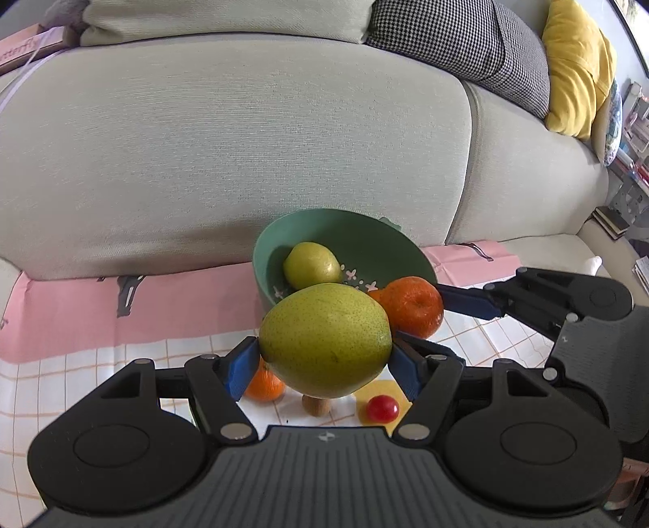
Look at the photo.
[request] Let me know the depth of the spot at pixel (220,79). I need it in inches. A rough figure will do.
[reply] I'd say 11in.
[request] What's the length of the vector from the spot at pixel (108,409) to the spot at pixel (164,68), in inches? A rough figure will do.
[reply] Approximately 14in.
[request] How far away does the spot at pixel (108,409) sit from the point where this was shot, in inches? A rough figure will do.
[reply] Its depth is about 2in.
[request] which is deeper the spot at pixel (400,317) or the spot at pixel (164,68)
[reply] The spot at pixel (164,68) is more distant.
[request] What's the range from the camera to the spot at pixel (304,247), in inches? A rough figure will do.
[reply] Depth: 13in.
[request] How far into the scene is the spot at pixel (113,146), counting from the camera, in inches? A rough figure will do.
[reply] Close to 10in.
